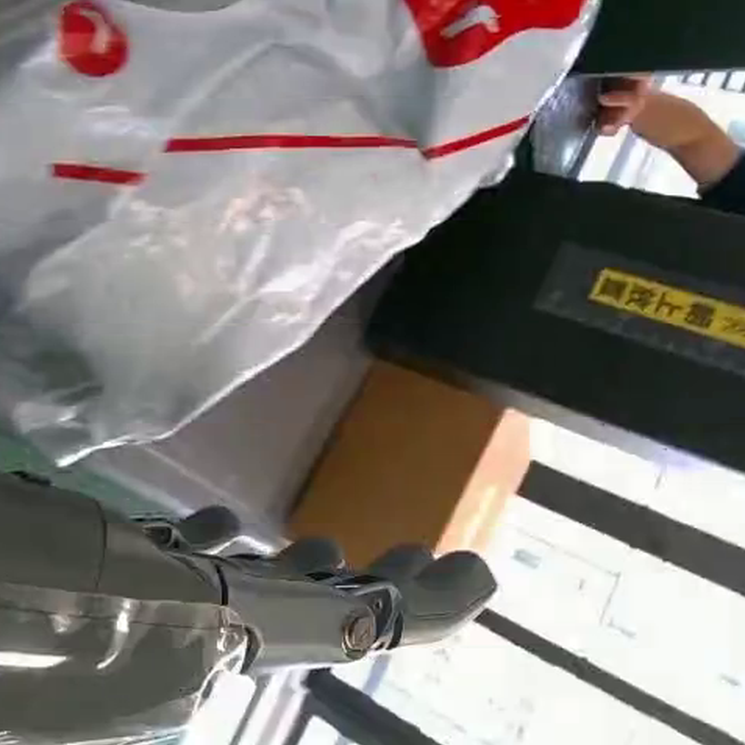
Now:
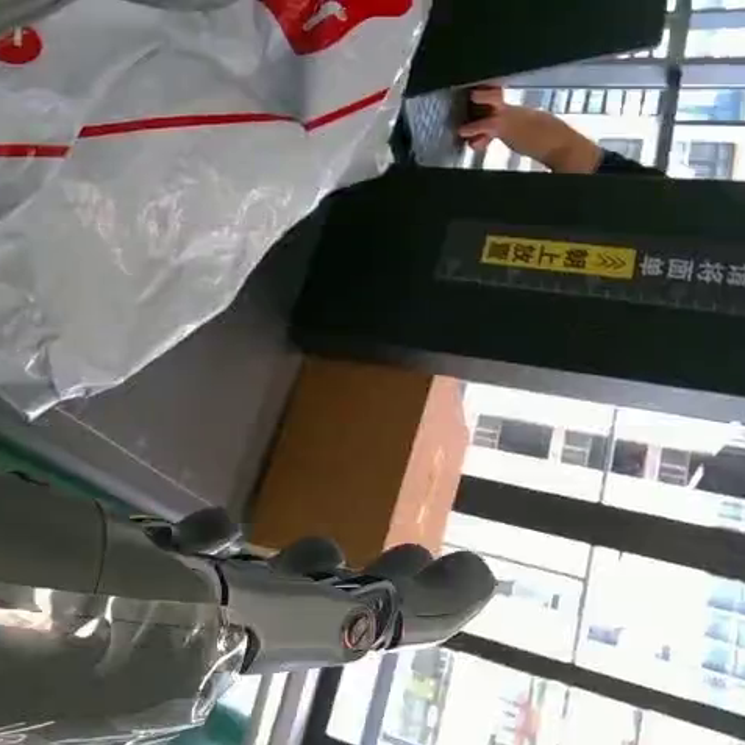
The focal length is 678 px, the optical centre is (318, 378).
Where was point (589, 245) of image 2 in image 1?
[719, 303]
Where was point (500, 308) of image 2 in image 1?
[601, 355]
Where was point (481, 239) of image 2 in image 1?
[595, 272]
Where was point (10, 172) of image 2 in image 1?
[71, 197]
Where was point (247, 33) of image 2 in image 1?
[376, 31]
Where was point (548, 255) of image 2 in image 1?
[669, 305]
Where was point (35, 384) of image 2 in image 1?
[69, 433]
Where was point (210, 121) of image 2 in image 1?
[314, 142]
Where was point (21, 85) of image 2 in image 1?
[97, 100]
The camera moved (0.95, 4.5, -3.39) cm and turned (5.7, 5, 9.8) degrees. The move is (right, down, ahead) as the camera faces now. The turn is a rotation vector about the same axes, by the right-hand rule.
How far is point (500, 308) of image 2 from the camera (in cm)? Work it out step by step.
In image 1: (601, 355)
Lens distortion: small
Corrected for the turn = (601, 355) rotated by (-5.7, -5, -9.8) degrees = (532, 381)
Shift in y = 381 - 308 = 73 px
Pixels from centre = 381 - 378 = 3 px
Depth = (focal length · move down - pixels from centre · move ahead) / shift = (678 · 4.5 - 3 · (-3.39)) / 73 = (3051 - (-10.17)) / 73 = 3061.17 / 73 = 41.9 cm
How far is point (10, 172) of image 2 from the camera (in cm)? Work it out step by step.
In image 1: (71, 197)
Lens distortion: small
Corrected for the turn = (71, 197) rotated by (-5.7, -5, -9.8) degrees = (-15, 312)
Shift in y = 312 - 172 = 140 px
Pixels from centre = 312 - 378 = -66 px
Depth = (focal length · move down - pixels from centre · move ahead) / shift = (678 · 4.5 - (-66) · (-3.39)) / 140 = (3051 - 223.74) / 140 = 2827.26 / 140 = 20.2 cm
